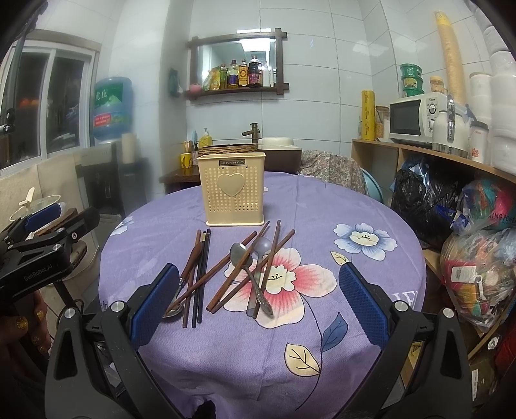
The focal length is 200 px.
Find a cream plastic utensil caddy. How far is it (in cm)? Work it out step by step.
Pixel: (232, 178)
Opposite edges: (202, 189), (263, 188)
Apparent span = √((263 - 202)² + (189 - 188)²) = 61 px
Actual span ≈ 13.0 cm
Distance = focal length × actual span / apparent span = 200 × 13.0 / 61 = 42.6 cm
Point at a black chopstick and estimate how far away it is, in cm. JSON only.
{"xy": [208, 231], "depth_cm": 40.3}
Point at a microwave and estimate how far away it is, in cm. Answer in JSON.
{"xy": [414, 114], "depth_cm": 66.2}
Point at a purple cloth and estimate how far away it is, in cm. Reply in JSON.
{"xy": [260, 367], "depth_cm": 14.5}
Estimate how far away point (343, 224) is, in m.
0.425
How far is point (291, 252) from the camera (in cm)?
33.9
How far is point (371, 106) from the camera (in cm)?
104.4
